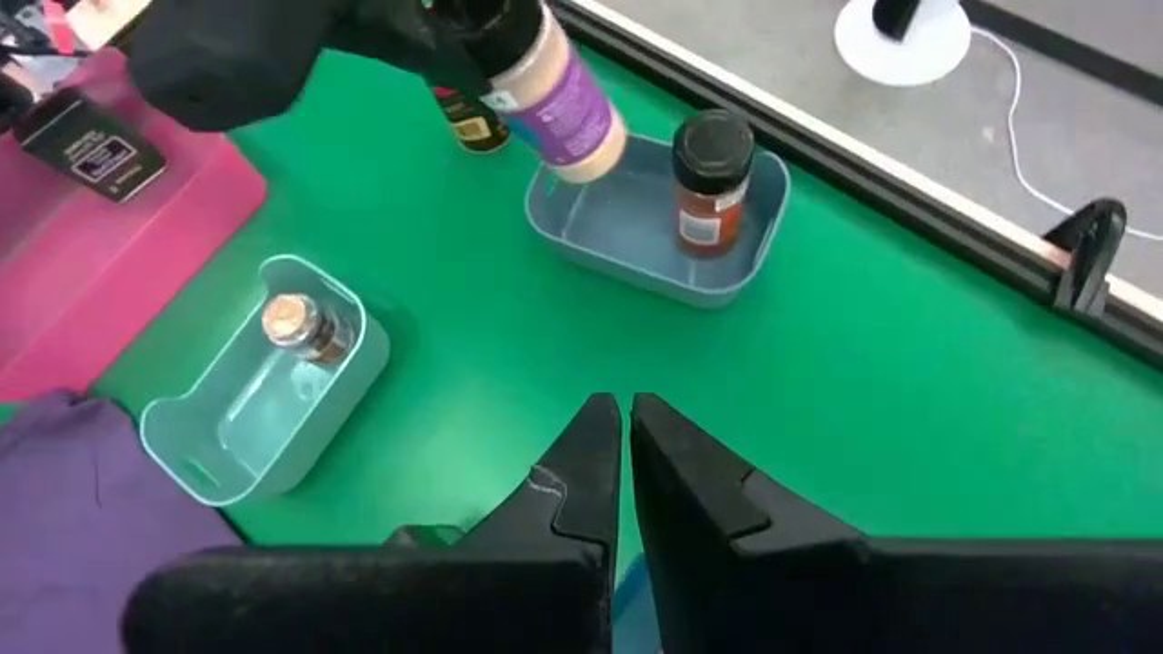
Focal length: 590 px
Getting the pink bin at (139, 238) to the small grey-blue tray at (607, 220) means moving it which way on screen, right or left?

Right.

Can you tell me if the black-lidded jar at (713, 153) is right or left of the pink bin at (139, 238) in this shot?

Right.

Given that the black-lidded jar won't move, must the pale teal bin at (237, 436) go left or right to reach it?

Right.

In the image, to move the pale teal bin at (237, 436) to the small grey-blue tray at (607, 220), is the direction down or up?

Up.

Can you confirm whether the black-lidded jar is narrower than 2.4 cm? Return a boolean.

False

